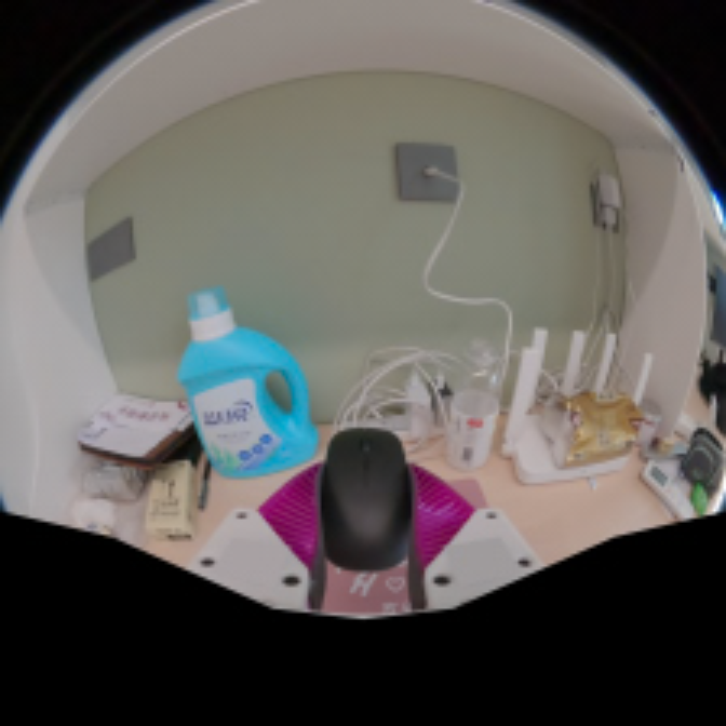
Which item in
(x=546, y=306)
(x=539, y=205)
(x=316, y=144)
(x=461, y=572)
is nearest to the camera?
(x=461, y=572)

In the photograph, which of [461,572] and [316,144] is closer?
[461,572]

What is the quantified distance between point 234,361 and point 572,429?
442 mm

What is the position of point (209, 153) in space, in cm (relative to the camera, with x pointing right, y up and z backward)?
(-24.3, 32.8, -29.9)

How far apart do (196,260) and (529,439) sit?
0.590 meters

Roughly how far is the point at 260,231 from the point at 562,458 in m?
0.532

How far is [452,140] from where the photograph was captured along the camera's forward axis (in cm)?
30.2

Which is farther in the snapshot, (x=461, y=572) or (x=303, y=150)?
(x=303, y=150)

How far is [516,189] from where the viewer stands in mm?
329

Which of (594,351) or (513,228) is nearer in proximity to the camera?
(513,228)

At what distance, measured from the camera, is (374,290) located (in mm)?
404

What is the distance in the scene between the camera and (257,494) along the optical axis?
358mm

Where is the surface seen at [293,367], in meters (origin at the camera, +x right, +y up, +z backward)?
(-0.093, -0.008, -0.370)

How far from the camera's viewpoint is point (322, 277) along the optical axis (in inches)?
15.57

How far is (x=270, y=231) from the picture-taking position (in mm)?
364

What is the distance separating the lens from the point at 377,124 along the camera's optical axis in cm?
29.5

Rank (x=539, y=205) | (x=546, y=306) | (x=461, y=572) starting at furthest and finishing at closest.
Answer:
(x=546, y=306) > (x=539, y=205) > (x=461, y=572)

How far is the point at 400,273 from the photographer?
0.394 meters

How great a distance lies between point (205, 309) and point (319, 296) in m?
0.168

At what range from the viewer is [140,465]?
0.289 meters

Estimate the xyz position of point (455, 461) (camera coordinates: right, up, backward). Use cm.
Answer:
(12.9, -14.0, -36.7)

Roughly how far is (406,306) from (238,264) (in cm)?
26.4

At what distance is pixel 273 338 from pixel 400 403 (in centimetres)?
23.4
